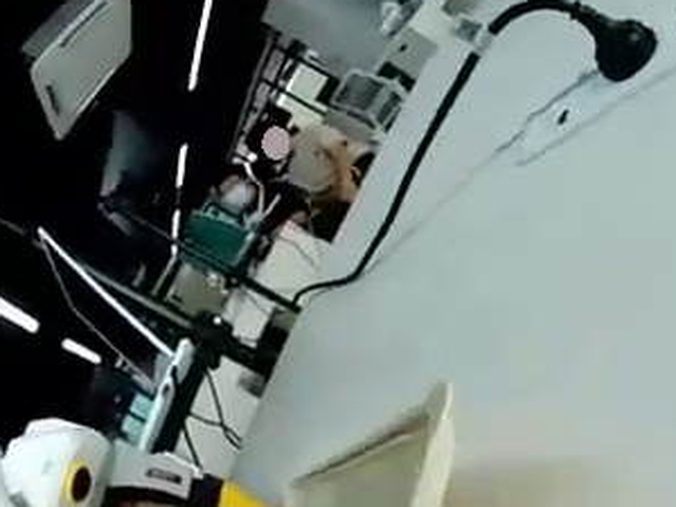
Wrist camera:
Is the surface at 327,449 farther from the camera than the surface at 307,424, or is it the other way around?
the surface at 307,424
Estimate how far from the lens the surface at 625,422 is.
~12.4cm
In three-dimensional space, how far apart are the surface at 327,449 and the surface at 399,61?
~302.3cm
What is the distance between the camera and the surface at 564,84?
~30.3cm
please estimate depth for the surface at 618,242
~17.4cm
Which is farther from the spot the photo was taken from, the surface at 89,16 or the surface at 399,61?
the surface at 399,61
